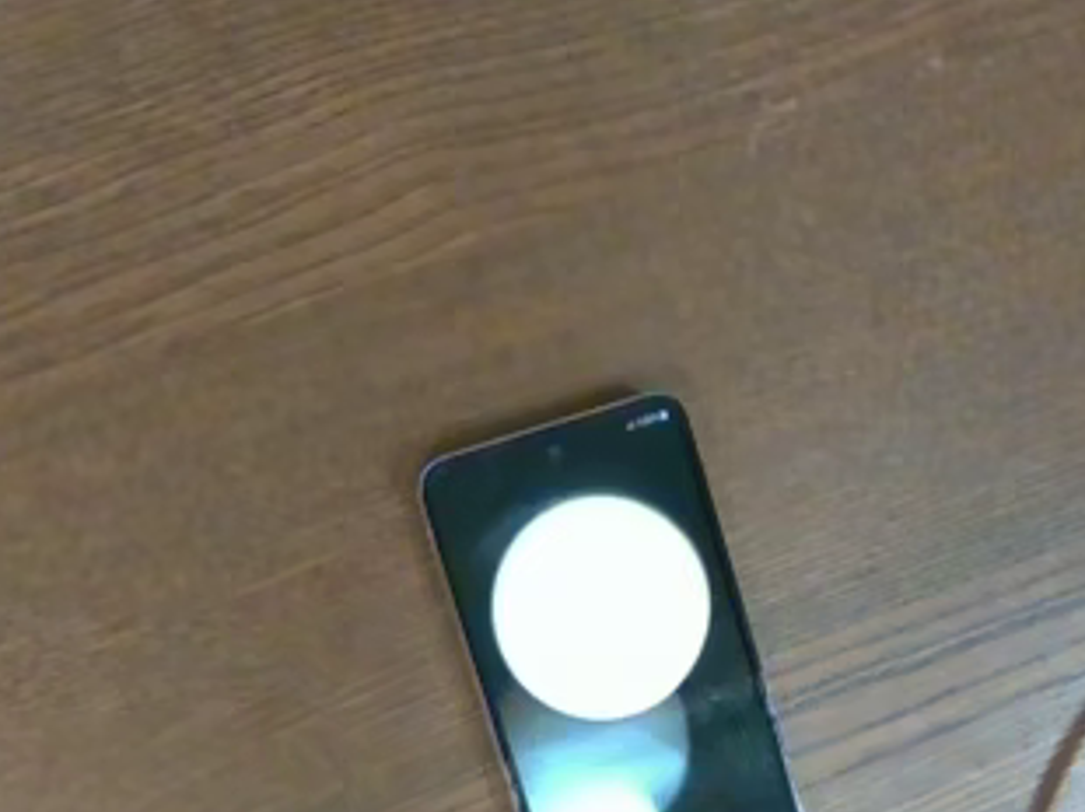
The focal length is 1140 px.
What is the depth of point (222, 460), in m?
0.28
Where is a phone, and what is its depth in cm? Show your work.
Position in the image: (568, 505)
Edges: (508, 774), (766, 695)
Size in pixels = √((766 − 508)² + (774 − 695)²) = 270 px
True size ≈ 7.0 cm
Depth = focal length × true size ÷ size in pixels = 1140 × 7.0 ÷ 270 = 29.6 cm
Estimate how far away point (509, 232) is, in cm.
28.9
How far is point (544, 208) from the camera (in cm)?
29.1
